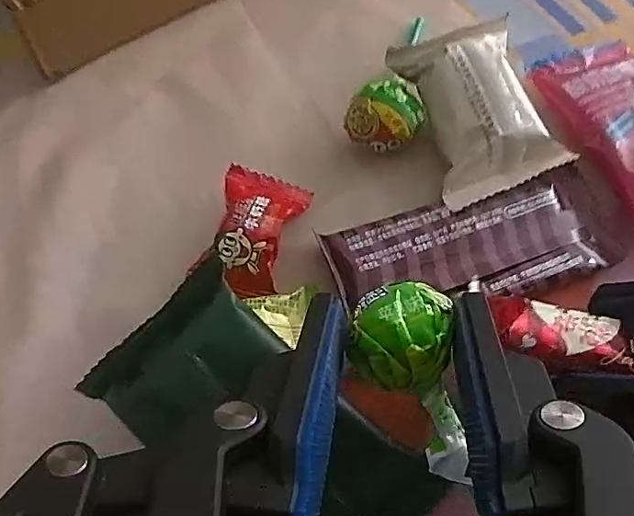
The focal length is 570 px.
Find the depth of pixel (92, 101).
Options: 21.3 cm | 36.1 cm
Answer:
21.3 cm
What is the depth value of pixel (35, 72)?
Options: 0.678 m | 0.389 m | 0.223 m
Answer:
0.223 m
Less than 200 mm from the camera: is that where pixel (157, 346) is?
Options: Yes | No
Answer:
Yes
